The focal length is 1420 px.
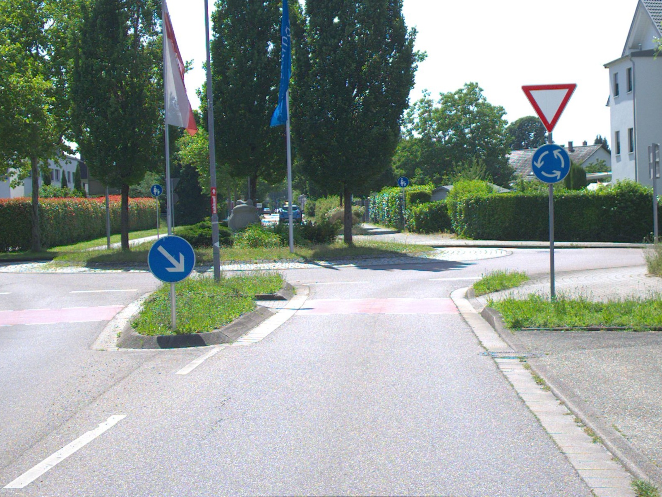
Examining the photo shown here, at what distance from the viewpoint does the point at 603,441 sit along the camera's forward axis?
984 cm

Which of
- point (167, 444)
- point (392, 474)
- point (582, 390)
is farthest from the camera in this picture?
point (582, 390)

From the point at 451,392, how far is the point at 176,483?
458 centimetres

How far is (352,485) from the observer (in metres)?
8.23

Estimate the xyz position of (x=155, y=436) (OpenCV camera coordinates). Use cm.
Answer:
(-123, 131, 999)

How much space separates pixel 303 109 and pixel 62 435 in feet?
108

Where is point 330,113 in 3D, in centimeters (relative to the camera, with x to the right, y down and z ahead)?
(-1, -398, 4215)

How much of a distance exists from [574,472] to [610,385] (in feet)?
14.1

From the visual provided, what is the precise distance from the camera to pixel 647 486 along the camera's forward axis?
799 cm

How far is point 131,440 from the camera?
9.96m

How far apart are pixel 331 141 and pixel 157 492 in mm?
34465

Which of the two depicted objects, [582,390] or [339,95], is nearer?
[582,390]

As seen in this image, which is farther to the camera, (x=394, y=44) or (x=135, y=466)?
(x=394, y=44)

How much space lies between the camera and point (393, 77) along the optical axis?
138 ft

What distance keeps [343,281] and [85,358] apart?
16.2m

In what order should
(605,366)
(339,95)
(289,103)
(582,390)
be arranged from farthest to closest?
1. (289,103)
2. (339,95)
3. (605,366)
4. (582,390)

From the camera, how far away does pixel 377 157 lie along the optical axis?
42291 millimetres

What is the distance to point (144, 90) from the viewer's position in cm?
4420

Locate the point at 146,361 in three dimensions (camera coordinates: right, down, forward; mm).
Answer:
(-1975, 1197, 15193)

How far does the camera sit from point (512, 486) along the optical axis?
818 cm

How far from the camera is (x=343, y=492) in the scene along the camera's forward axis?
8024mm

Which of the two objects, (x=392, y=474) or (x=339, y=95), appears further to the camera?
(x=339, y=95)

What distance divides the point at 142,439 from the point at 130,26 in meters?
34.9
